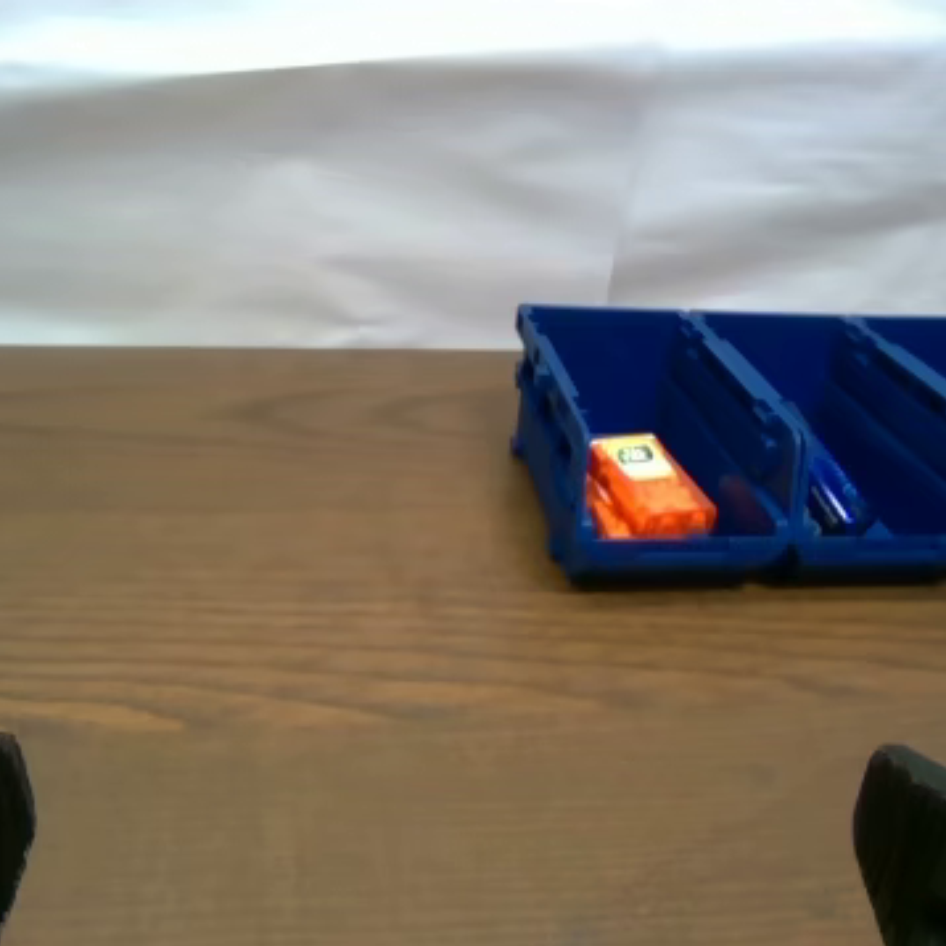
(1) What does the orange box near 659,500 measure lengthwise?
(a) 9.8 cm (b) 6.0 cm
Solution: b
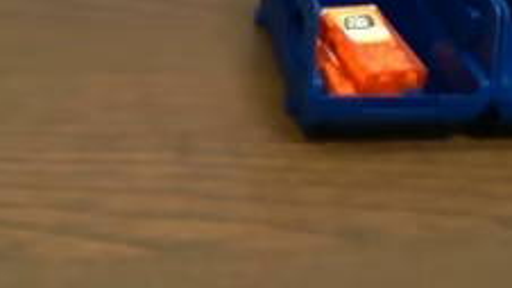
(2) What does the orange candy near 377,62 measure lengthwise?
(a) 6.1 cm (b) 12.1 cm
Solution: a
